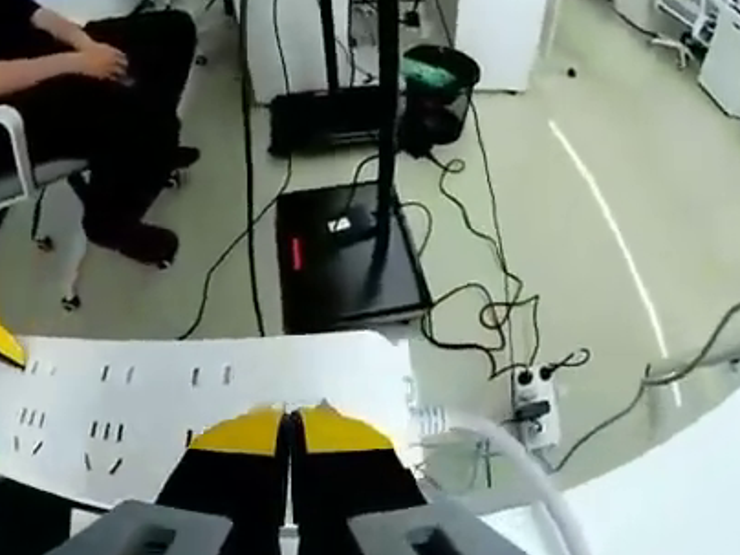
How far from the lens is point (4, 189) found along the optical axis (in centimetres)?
54.2

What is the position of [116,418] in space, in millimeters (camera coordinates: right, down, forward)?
(-93, 58, 118)

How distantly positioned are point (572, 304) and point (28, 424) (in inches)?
45.56

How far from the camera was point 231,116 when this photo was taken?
4.531ft

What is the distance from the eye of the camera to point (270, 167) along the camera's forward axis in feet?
4.091

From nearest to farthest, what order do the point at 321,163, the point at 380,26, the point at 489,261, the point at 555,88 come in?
the point at 380,26 < the point at 489,261 < the point at 321,163 < the point at 555,88

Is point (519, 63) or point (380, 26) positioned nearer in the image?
point (380, 26)

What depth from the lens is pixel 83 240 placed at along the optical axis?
1010 millimetres

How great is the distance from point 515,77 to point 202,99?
1.395 metres

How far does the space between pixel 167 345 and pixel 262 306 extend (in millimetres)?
880

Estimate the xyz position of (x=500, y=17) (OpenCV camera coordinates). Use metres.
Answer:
(0.566, -0.964, 1.189)

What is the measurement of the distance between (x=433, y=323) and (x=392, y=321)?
112 millimetres

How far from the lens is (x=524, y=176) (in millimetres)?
1251

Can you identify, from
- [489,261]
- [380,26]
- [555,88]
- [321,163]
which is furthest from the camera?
[555,88]

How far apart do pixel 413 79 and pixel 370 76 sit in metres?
0.382

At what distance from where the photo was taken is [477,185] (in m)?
1.221

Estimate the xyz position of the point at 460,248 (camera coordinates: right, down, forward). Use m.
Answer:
(0.263, -0.079, 1.093)

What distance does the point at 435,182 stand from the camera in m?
1.222

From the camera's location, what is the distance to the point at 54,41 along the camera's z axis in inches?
21.82

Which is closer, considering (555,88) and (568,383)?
(568,383)

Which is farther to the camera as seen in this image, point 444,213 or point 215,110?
point 215,110

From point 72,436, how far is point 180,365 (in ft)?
0.189

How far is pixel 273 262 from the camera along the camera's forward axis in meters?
1.060
